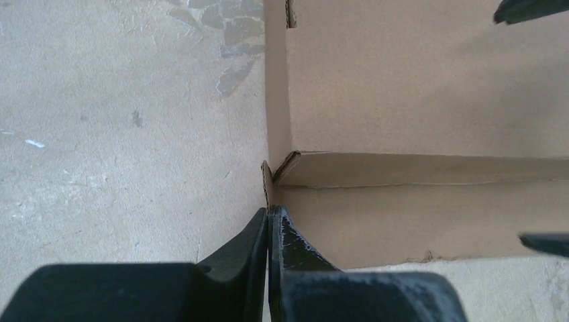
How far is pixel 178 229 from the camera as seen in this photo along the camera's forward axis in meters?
0.164

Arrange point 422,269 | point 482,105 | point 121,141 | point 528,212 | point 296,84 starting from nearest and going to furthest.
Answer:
point 296,84
point 482,105
point 121,141
point 422,269
point 528,212

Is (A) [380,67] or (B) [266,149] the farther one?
(B) [266,149]

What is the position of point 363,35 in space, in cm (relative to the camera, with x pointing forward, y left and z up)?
(13.9, -3.6, 6.2)

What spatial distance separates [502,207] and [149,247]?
24.1 centimetres

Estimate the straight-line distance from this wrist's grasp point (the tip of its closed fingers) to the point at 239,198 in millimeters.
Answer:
35

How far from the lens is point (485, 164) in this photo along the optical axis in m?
0.155

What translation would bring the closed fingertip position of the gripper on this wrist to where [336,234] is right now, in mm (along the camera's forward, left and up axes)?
(34, -38, -20)

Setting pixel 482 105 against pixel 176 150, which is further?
pixel 176 150

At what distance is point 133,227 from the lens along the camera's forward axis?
0.159 metres

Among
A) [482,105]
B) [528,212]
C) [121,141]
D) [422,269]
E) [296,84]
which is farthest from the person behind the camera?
[528,212]

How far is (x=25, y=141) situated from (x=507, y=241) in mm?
317

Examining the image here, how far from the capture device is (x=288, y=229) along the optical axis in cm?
11.1

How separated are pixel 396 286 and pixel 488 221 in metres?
0.222

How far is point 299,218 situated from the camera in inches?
7.02

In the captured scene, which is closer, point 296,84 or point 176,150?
point 296,84

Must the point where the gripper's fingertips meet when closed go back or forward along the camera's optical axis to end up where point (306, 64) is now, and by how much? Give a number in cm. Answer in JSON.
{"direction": "back", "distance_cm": 1.8}

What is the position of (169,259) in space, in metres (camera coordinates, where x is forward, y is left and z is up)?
(0.160, 0.067, -0.054)

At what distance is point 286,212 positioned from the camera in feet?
0.448

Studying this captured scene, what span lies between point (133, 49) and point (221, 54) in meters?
0.055

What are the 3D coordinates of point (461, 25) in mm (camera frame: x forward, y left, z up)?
(156, -95, 75)

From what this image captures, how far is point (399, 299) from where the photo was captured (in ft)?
0.101

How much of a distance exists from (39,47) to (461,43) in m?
0.241

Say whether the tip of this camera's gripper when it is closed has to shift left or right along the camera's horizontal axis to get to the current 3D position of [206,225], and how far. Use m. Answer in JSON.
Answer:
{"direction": "left", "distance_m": 0.040}

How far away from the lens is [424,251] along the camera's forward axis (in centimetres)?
19.4

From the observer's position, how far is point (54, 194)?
0.154 metres

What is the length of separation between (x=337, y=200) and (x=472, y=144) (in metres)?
0.081
